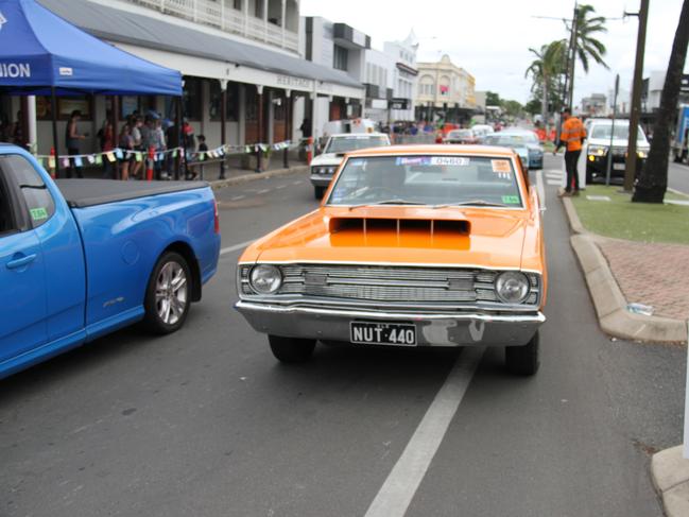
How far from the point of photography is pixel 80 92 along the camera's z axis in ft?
45.7

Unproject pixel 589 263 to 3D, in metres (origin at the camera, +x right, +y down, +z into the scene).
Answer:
(3.10, 0.07, 9.25)

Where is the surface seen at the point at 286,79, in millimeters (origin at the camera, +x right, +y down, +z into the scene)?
(-2201, -6763, 27609)

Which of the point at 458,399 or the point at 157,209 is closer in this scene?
the point at 458,399

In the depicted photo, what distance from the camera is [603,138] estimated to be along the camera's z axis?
2245 centimetres

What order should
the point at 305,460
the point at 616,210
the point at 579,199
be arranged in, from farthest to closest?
the point at 579,199 → the point at 616,210 → the point at 305,460

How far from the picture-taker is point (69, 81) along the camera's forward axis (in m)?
10.5

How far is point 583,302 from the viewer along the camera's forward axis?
778cm

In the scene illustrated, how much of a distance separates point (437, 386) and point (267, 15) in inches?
1297

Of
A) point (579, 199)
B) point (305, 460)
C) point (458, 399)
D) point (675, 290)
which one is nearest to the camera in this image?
point (305, 460)

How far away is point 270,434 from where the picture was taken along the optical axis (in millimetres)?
4332

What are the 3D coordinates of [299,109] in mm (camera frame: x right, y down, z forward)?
(-2732, -9106, 44875)

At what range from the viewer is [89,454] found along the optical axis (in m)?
4.08

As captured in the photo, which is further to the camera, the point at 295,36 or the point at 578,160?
the point at 295,36

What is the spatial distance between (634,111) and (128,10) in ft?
48.0

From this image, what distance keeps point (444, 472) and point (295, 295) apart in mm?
1589

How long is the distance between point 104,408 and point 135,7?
20100mm

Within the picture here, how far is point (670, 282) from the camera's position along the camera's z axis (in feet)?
25.6

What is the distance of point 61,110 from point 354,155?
15.6m

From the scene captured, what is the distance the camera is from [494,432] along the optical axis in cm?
438

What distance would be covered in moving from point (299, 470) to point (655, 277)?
562 cm

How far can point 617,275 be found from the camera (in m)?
8.12

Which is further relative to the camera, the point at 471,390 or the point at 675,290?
the point at 675,290
